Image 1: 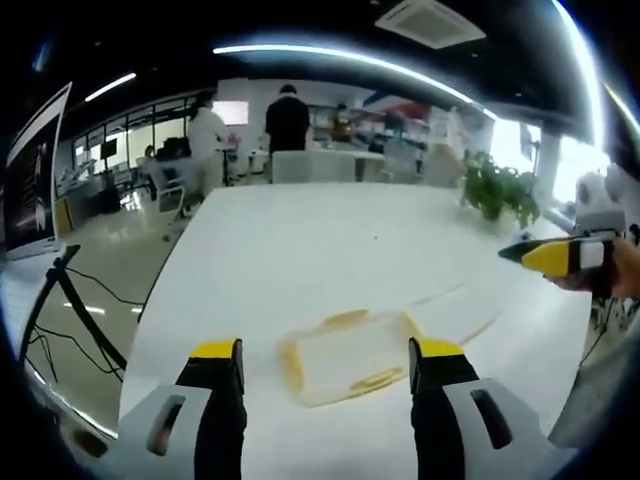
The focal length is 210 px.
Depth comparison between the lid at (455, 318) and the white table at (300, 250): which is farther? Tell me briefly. The white table sits farther back.
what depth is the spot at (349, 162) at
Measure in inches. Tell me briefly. The camera is 41.6 inches from the spot at (349, 162).
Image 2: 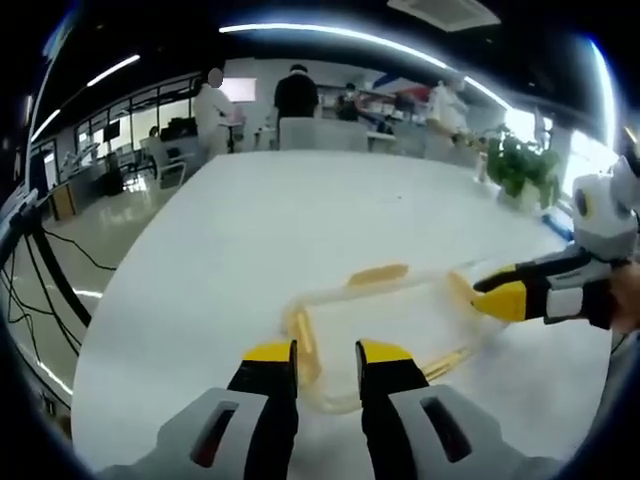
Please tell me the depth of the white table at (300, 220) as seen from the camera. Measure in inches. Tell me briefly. Approximately 12.9 inches.
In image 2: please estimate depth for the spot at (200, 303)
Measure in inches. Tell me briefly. About 6.9 inches from the camera.
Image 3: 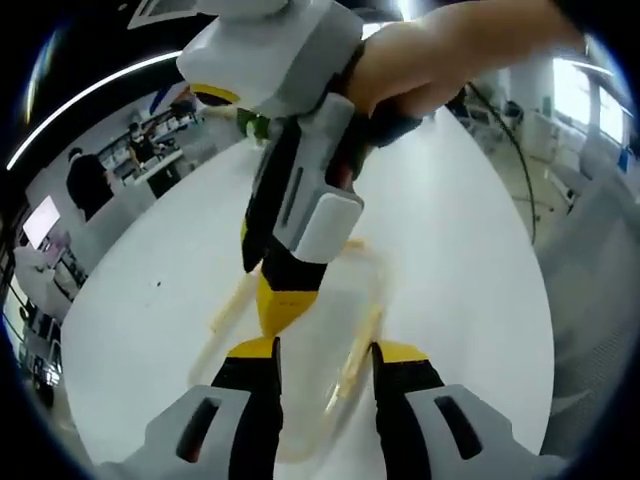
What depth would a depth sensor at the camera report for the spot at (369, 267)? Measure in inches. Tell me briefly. Maybe 9.8 inches.
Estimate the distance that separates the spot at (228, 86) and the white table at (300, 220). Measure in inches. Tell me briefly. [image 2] The distance is about 97.5 inches.
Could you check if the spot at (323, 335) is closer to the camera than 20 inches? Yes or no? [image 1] yes
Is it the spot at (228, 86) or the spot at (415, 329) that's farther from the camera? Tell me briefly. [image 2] That would be the spot at (228, 86).
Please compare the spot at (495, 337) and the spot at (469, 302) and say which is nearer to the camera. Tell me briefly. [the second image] The spot at (495, 337) is closest.
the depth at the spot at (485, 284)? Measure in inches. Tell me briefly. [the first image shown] Looks like 14.4 inches.
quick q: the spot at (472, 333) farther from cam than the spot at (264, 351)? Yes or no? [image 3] yes
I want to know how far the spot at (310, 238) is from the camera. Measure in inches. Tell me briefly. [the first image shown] Roughly 20.2 inches from the viewpoint.
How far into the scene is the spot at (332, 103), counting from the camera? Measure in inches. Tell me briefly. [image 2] Estimated at 142.2 inches.
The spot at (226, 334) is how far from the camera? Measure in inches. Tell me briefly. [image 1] The depth is 9.9 inches.
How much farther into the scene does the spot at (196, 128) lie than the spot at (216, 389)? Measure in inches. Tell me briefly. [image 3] It's 53.5 inches deeper.
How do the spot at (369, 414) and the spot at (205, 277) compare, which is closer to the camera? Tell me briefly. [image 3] The spot at (369, 414), by the look of it.
